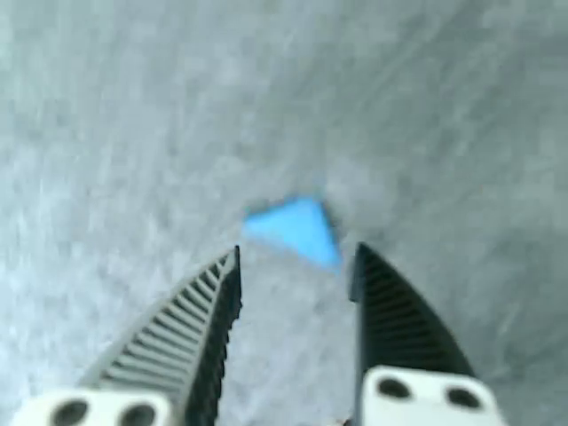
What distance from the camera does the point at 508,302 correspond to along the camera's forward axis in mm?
186

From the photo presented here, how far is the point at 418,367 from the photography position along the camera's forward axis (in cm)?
8.0

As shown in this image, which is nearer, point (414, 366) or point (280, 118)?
point (414, 366)

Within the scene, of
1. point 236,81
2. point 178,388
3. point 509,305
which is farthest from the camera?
point 509,305

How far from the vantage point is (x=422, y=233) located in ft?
0.574

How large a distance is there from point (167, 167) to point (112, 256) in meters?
0.050

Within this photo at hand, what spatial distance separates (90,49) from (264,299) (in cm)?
12.8

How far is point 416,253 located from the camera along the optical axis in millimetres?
178

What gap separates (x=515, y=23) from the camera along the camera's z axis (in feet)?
0.488

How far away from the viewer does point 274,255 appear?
179 millimetres

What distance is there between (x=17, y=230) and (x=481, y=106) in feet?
0.662

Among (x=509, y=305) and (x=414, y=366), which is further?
(x=509, y=305)

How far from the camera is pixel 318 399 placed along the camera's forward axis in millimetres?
204

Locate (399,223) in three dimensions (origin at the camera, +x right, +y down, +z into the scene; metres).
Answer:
(0.054, 0.006, 0.174)

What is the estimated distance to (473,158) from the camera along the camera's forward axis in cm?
16.5

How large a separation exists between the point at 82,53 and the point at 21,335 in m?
0.138

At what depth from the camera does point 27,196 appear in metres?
0.175

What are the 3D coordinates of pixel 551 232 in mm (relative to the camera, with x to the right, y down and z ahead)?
(119, 11, 174)

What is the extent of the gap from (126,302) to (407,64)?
160 mm

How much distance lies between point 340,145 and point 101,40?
103 mm

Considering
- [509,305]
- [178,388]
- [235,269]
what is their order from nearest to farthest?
[178,388] < [235,269] < [509,305]

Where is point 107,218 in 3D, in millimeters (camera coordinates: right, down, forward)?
(-73, 5, 177)

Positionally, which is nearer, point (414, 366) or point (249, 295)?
point (414, 366)
